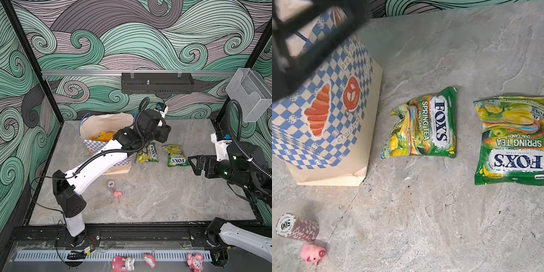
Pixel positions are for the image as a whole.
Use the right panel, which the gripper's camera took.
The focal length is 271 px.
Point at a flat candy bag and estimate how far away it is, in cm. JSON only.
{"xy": [517, 142], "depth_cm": 44.5}
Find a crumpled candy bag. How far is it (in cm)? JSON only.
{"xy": [423, 124], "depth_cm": 51.3}
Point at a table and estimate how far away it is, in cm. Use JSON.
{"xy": [446, 249], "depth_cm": 45.4}
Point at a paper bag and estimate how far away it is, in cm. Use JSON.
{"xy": [329, 140], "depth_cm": 42.6}
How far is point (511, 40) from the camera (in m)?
0.589
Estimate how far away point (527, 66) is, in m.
0.551
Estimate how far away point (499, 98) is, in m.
0.500
